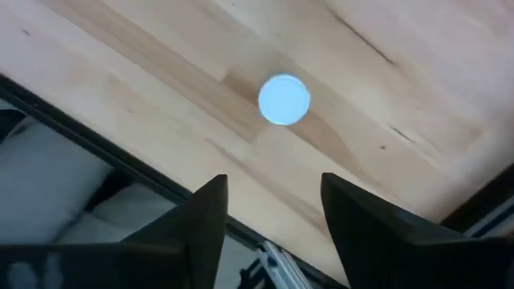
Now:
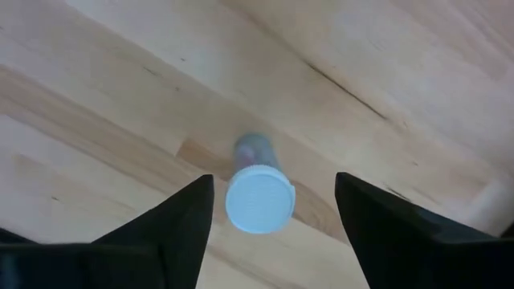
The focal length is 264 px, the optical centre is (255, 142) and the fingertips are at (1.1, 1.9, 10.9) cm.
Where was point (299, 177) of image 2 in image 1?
[315, 108]
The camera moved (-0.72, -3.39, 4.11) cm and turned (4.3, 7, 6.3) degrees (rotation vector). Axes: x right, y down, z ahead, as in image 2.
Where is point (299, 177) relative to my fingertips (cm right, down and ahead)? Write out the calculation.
Same point in image 1: (315, 108)
Lens distortion: small
With the camera's turn undone = (315, 108) rotated by (-4.3, -7, -6.3) degrees = (279, 124)
Disparity in y = 124 − 177 = -53 px
Pixels from centre = 124 − 142 = -18 px
Depth = (focal length × move down − pixels from centre × move ahead) / disparity = (264 × (-3.39) − (-18) × 4.11) / (-53) = (-894.96 − (-73.98)) / (-53) = -820.98 / (-53) = 15.5 cm
Right of the camera = (x − centre x) × depth / focal length = (299 − 255) × 15.5 / 264 = 2.6 cm
Down from the camera = (y − centre y) × depth / focal length = (177 − 142) × 15.5 / 264 = 2.1 cm
Offset = (right, down, depth) − fingertips = (2.6, 2.1, 15.5) − (1.1, 1.9, 10.9) = (1.5, 0.2, 4.6) cm
Is that point where the fingertips would close? no
